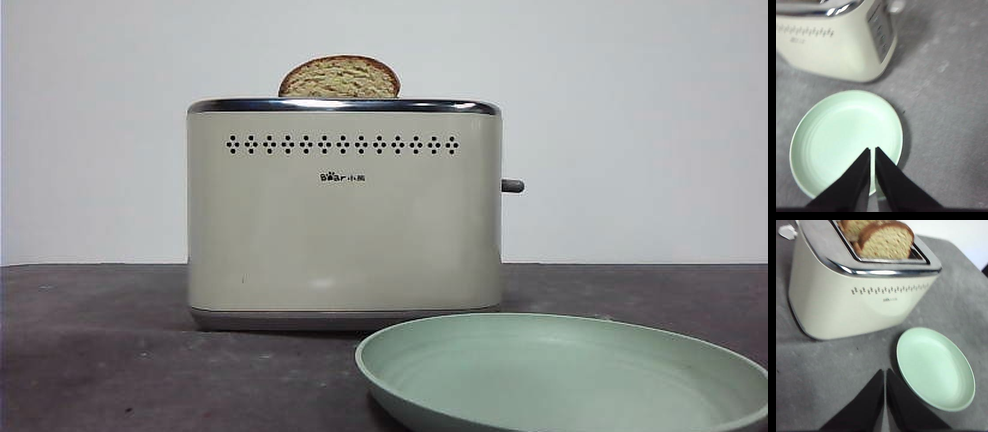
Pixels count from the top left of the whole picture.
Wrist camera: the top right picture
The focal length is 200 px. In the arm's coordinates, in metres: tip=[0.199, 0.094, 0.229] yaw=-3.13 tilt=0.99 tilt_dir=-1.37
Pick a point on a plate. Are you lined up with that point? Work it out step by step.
Plate: at (844, 136)
Spot straight below the gripper: (910, 203)
Gap right in the image ≈ -0.107 m
Gap up in the image ≈ 0.111 m
Image right, in the arm's axes = (cos(yaw), sin(yaw)) = (cos(-3.13), sin(-3.13)) = (-1.000, -0.012)
Image up, in the arm's axes = (-sin(yaw), cos(yaw)) = (0.012, -1.000)
Move = gap right · image right + gap up · image up = -0.107 · (-1.000, -0.012) + 0.111 · (0.012, -1.000) = (0.108, -0.110) m
New position = tip + move = (0.199, 0.094) + (0.108, -0.110) = (0.307, -0.016) m
Length of the move = √(0.108² + (-0.110)²) = 0.154 m
Lined up (within 0.02 m)? 0.154 ≥ 0.02, so no
